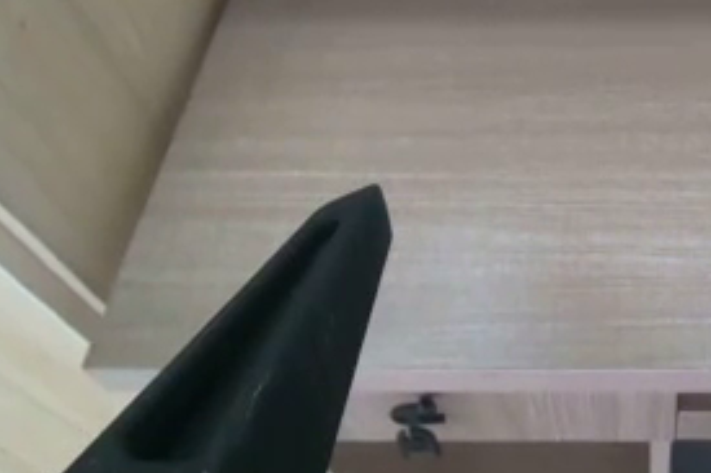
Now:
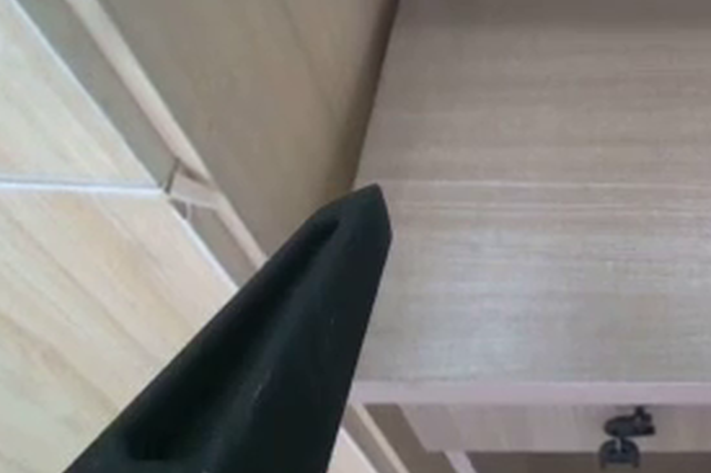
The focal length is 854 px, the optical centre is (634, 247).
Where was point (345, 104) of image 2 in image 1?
[159, 96]
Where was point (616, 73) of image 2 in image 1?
[435, 65]
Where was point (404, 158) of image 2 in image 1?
[211, 149]
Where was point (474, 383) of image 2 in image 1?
hidden
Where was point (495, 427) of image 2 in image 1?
hidden
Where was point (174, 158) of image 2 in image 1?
out of view
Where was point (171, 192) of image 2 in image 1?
out of view
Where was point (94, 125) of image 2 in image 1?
out of view
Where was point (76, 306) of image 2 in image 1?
out of view
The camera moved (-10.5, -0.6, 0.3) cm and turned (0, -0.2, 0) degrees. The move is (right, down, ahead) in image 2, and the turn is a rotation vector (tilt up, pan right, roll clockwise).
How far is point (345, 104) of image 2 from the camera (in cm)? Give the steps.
Same point in image 1: (159, 96)
Lens distortion: small
Without the rotation = (159, 96) rotated by (0, 0.2, 0) degrees = (163, 96)
Disparity in x = 163 − 345 = -182 px
Pixels from centre = 163 − 634 = -471 px
Depth = (focal length × move right − pixels from centre × move ahead) ÷ disparity = (854 × (-10.5) − (-471) × 0.3) ÷ (-182) = (-8967 − (-141.3)) ÷ (-182) = -8825.7 ÷ (-182) = 48.5 cm
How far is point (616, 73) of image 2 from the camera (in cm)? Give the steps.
Same point in image 1: (435, 65)
Lens distortion: small
Without the rotation = (435, 65) rotated by (0, 0.2, 0) degrees = (438, 65)
Disparity in x = 438 − 616 = -178 px
Pixels from centre = 438 − 634 = -196 px
Depth = (focal length × move right − pixels from centre × move ahead) ÷ disparity = (854 × (-10.5) − (-196) × 0.3) ÷ (-178) = (-8967 − (-58.8)) ÷ (-178) = -8908.2 ÷ (-178) = 50.0 cm
